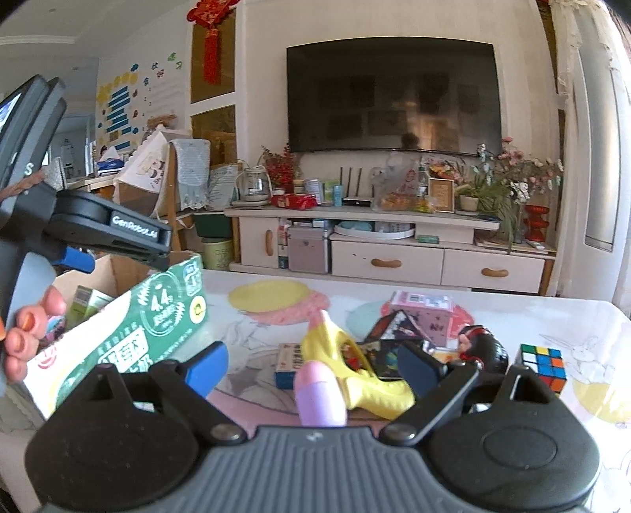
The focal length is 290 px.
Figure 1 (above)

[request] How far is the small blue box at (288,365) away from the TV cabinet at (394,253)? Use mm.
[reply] 1031
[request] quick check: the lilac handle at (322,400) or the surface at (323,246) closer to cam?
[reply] lilac handle at (322,400)
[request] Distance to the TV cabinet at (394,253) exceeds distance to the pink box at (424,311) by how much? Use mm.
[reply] 940
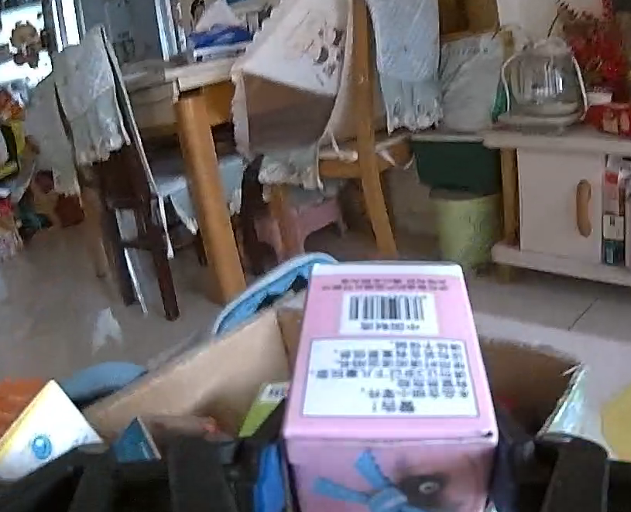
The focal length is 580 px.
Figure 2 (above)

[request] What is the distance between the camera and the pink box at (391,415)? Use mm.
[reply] 104
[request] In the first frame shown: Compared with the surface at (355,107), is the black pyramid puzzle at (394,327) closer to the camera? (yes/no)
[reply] yes
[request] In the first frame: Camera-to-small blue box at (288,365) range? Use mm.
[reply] 265
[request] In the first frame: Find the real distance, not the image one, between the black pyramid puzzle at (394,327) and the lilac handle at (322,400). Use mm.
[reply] 85
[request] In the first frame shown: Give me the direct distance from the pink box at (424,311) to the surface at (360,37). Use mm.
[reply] 1548
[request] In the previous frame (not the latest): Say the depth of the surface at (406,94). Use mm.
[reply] 1159
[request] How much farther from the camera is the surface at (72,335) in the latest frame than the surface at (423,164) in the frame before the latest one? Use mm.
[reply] 351
